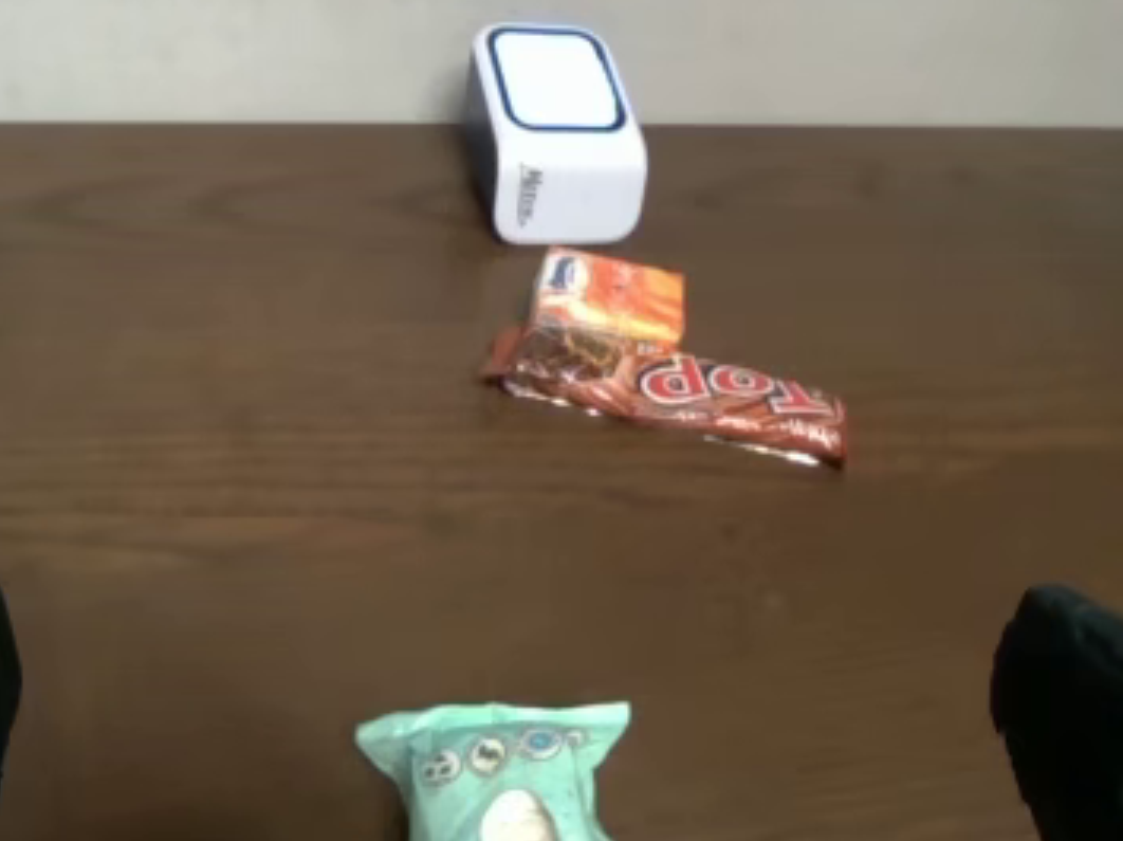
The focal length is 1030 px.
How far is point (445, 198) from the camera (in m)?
0.618
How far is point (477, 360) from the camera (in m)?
0.499
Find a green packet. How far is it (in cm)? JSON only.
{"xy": [486, 766], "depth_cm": 30.2}
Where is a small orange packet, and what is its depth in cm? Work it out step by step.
Pixel: (601, 293)
Edge pixels: (539, 284), (684, 315)
Size in the image = sqrt((684 - 539)^2 + (315 - 284)^2) = 148 px
Physical size ≈ 7.6 cm
Depth = focal length * physical size / size in the image = 1030 * 7.6 / 148 = 52.9 cm
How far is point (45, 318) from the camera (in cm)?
47.6
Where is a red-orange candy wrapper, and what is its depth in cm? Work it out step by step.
Pixel: (566, 366)
Edge pixels: (493, 347), (842, 430)
Size in the image = sqrt((842 - 493)^2 + (430 - 347)^2) = 359 px
Physical size ≈ 16.8 cm
Depth = focal length * physical size / size in the image = 1030 * 16.8 / 359 = 48.2 cm
